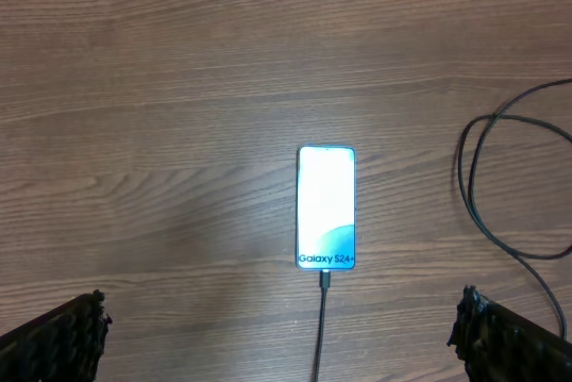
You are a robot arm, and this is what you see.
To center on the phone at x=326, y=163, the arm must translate right.
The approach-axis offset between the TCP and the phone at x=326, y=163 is 35 centimeters.
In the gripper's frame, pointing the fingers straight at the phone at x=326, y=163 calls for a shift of 7 centimeters to the right and 9 centimeters down.
